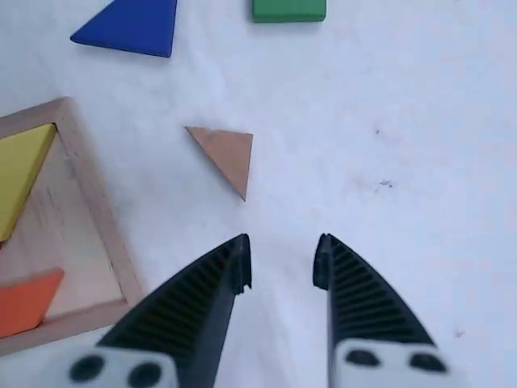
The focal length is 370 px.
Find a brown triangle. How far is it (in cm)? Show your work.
Pixel: (229, 149)
Edge pixels: (215, 163), (251, 134)
Size in the image = √((251 − 215)² + (163 − 134)²) = 46 px
Actual size ≈ 2.4 cm
Distance from the camera = focal length × actual size / size in the image = 370 × 2.4 / 46 = 19.3 cm
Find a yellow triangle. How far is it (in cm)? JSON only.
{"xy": [24, 149], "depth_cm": 19.1}
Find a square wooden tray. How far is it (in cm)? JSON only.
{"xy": [67, 230], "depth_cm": 20.0}
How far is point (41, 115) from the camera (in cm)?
18.9
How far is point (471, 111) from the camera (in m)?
0.193
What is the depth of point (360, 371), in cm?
7.0
